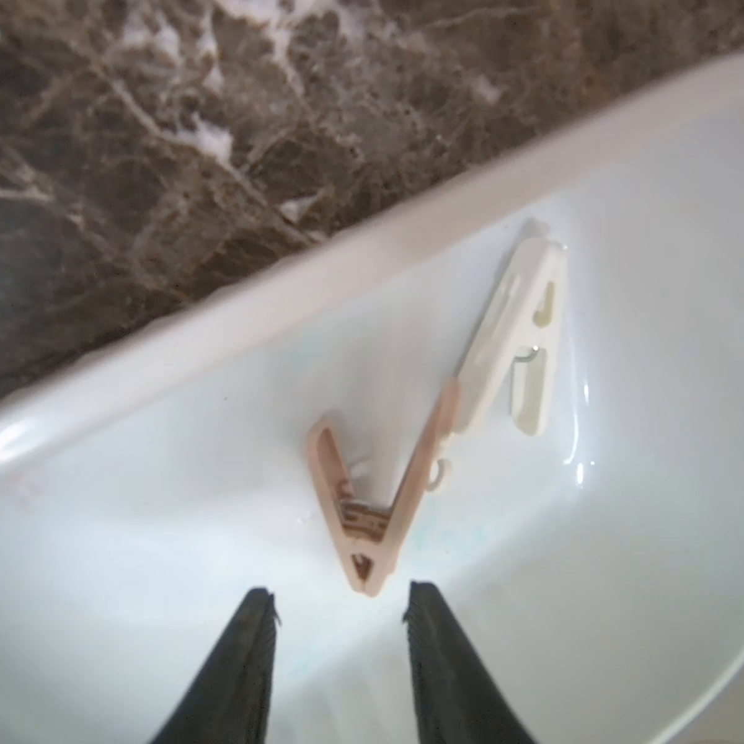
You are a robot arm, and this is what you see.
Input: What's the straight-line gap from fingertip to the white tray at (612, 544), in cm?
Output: 11.5 cm.
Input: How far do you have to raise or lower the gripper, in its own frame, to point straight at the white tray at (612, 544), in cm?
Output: 3.4 cm down.
